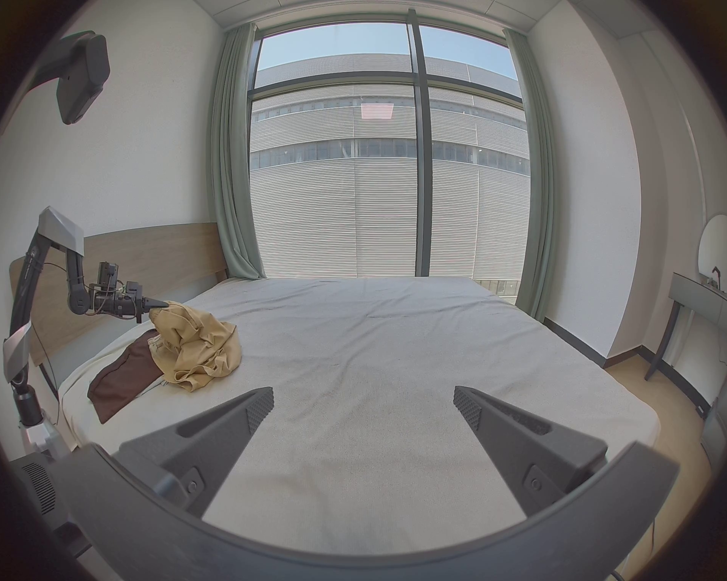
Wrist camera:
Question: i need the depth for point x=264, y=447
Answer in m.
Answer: 0.28

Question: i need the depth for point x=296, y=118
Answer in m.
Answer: 1.22

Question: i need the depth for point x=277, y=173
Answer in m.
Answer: 1.35

